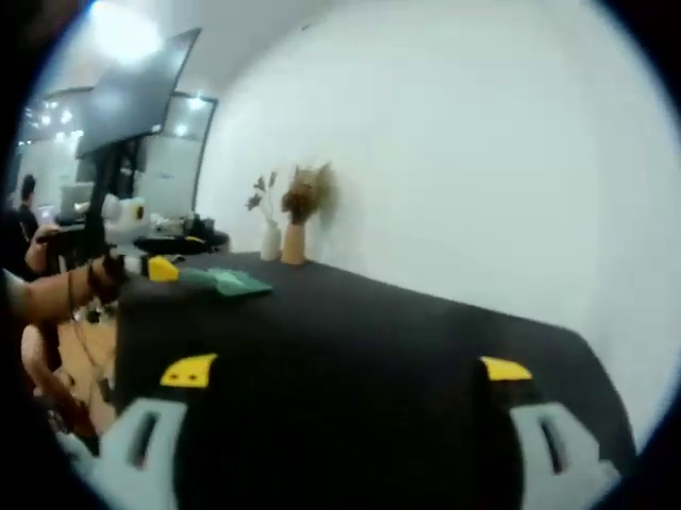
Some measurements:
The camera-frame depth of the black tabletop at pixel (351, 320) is 384 mm.
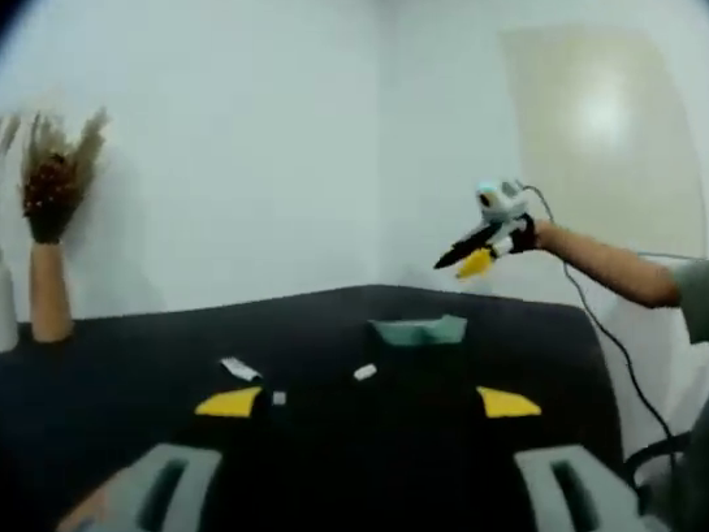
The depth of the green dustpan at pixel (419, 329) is 361 mm.
